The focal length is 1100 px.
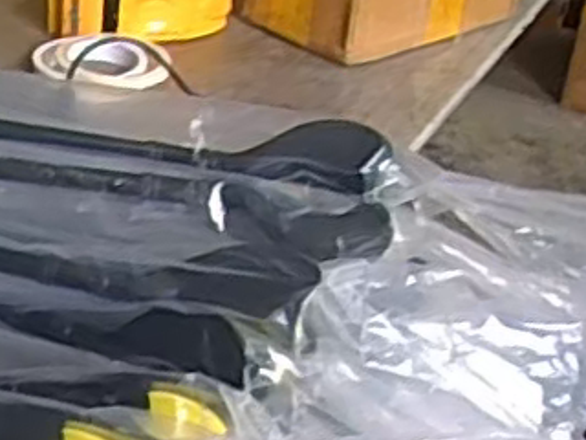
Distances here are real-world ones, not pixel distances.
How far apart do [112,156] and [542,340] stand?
0.732 ft

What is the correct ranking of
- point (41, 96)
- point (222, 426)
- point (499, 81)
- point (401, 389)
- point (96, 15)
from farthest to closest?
point (499, 81), point (96, 15), point (41, 96), point (401, 389), point (222, 426)

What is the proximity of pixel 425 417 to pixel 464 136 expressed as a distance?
1.932 m

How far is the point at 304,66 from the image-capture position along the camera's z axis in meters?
0.952

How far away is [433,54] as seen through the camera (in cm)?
101.6

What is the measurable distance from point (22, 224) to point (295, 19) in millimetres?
496

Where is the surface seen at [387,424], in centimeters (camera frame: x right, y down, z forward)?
(3.8, 8.4, 46.5)

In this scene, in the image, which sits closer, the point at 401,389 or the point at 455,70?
the point at 401,389

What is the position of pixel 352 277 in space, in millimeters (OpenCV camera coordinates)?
(25, 25, 484)

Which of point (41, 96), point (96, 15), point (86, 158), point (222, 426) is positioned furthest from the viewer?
point (96, 15)

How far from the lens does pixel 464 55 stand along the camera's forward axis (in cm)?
100.2

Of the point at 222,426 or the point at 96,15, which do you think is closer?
the point at 222,426

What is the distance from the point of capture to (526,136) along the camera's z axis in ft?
7.766

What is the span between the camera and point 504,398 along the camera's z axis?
0.482 metres

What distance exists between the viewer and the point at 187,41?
3.169ft

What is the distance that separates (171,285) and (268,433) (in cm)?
7.4

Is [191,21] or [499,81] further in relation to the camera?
[499,81]

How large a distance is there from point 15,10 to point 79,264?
0.568m

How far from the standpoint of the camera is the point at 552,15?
8.861 ft

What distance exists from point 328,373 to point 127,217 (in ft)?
0.477

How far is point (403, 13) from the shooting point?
38.21 inches

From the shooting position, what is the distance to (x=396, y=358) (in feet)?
1.514

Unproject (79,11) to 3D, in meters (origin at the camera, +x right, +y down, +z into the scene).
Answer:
(-0.178, -0.174, 0.901)
